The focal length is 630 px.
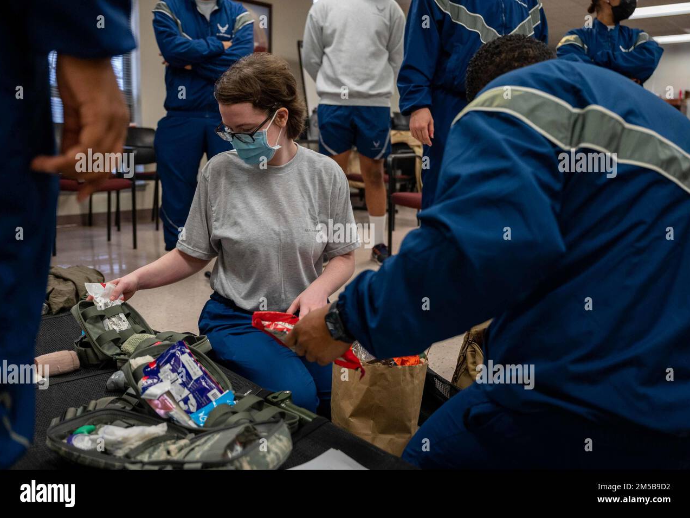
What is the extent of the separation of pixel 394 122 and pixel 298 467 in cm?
881

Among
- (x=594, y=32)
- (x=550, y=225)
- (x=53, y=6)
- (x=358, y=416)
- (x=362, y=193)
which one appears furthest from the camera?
(x=362, y=193)

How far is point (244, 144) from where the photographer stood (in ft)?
6.10

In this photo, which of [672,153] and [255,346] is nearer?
[672,153]

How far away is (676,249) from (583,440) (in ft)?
1.12

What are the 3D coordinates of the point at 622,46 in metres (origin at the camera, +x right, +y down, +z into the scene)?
(1.60, -1.22, 3.63)

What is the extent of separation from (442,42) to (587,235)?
2.05m

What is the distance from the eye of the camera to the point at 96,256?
183 inches

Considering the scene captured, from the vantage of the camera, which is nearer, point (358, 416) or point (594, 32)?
point (358, 416)

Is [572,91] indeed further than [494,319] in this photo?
No

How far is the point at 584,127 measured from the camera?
0.98 m

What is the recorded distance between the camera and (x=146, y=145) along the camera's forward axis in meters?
6.16

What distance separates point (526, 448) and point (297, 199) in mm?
1096

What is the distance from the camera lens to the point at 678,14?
10.9m

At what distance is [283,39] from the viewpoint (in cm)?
820

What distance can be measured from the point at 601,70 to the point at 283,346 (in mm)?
1173

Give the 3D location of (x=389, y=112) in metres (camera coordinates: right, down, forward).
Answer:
(0.31, -1.02, 4.38)

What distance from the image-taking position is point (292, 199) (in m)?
1.94

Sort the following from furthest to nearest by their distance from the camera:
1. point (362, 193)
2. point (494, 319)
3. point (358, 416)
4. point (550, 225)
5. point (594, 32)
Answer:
point (362, 193) > point (594, 32) > point (358, 416) > point (494, 319) > point (550, 225)

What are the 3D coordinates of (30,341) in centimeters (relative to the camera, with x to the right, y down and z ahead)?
(-41, 11, 82)

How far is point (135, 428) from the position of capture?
1233 mm

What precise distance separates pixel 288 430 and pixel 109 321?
807 mm

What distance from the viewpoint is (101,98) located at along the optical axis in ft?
2.55
